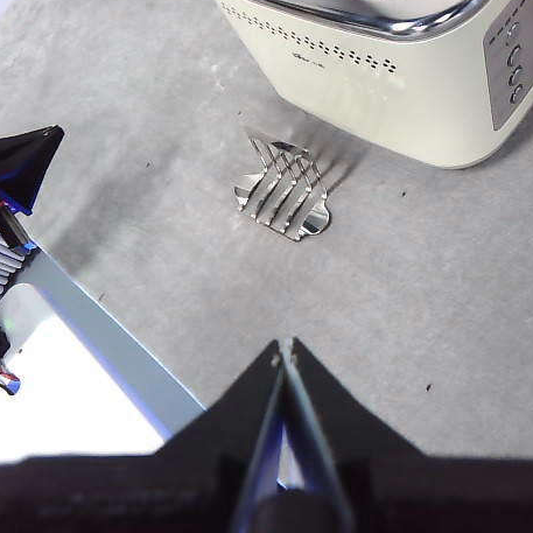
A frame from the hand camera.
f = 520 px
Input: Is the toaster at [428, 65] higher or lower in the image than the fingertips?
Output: higher
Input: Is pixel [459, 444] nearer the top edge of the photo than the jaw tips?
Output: no
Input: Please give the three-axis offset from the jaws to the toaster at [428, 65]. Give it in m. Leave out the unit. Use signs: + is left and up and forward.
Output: -0.085, 0.061, 0.231
